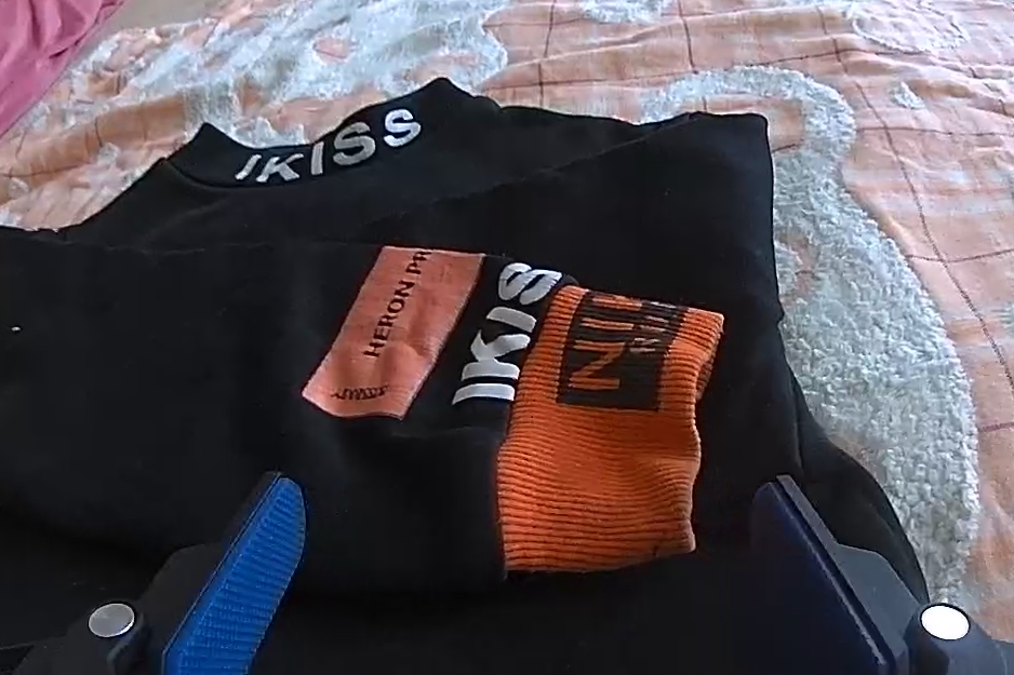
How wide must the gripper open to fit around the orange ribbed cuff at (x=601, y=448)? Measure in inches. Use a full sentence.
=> A gripper closing on the orange ribbed cuff at (x=601, y=448) needs an opening of about 2.0 inches.
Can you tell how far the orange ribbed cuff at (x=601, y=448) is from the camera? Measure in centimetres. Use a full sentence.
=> Along the camera's viewing axis, the orange ribbed cuff at (x=601, y=448) is 16.9 centimetres out.
